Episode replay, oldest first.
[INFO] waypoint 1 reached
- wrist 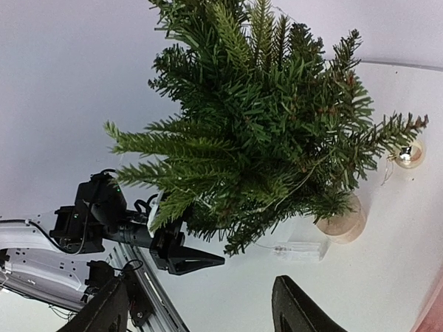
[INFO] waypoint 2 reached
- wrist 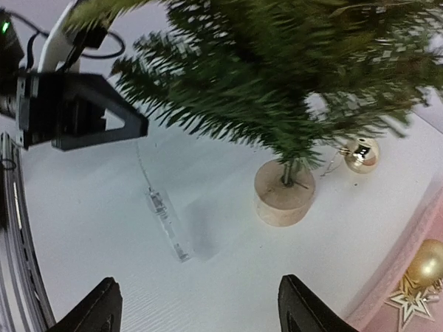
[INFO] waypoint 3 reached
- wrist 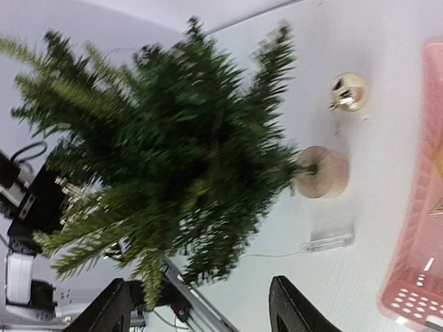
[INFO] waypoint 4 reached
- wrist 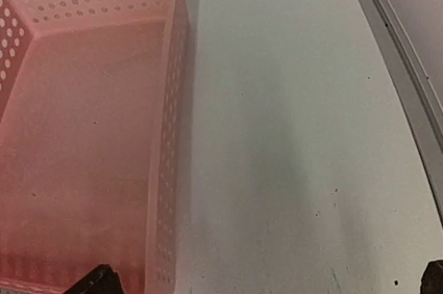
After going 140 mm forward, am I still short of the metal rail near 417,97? Yes
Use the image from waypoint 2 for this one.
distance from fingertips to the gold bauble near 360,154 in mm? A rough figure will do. Roughly 310 mm.
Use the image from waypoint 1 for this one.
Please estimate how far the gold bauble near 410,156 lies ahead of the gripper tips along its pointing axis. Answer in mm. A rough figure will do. 200 mm ahead.
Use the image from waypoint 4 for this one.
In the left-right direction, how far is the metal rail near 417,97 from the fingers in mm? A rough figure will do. Just about 141 mm to the right.
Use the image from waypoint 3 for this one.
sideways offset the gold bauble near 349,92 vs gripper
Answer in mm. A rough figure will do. Should be 203 mm to the right.
